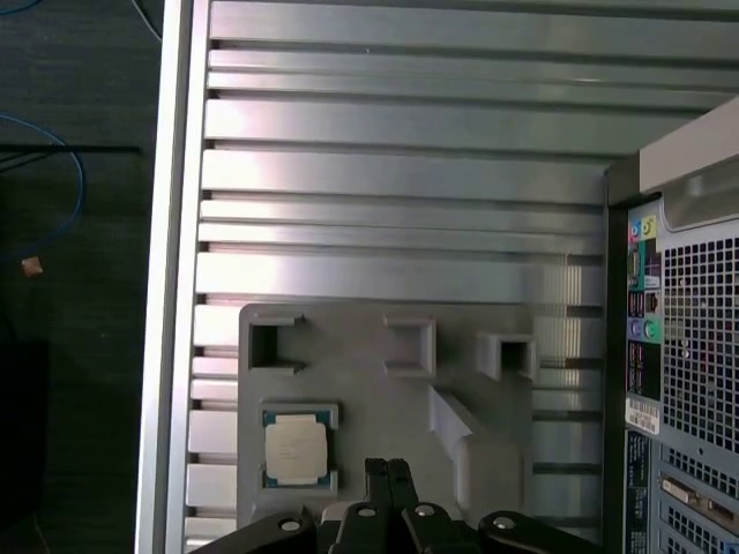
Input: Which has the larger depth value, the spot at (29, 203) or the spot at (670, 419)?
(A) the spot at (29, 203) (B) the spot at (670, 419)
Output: (A)
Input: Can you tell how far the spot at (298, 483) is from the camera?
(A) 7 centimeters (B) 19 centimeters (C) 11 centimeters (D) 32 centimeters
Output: (D)
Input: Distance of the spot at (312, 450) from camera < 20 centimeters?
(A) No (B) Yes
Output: (A)
